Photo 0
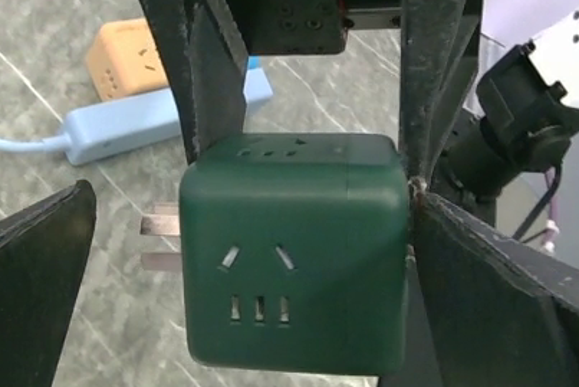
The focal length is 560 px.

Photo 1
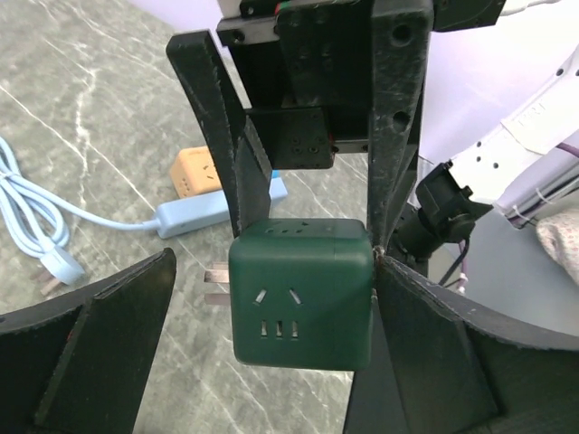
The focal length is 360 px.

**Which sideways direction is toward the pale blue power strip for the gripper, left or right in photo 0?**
Left.

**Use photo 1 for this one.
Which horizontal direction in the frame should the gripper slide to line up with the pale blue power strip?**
Left.

